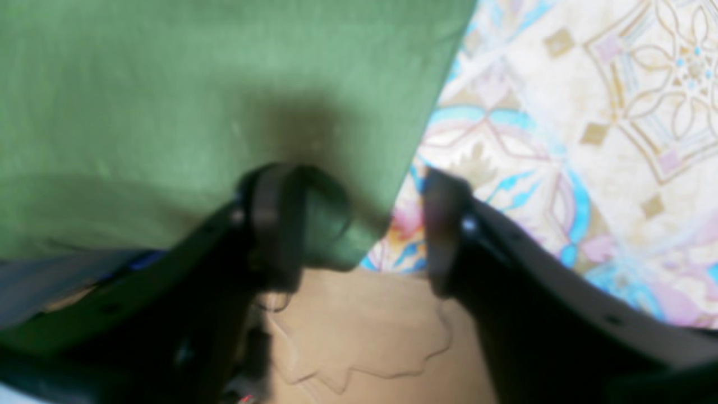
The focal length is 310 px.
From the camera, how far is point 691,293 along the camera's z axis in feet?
0.388

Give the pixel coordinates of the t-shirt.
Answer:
(168, 83)

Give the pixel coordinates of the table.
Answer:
(589,112)

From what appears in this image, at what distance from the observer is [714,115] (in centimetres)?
10.4
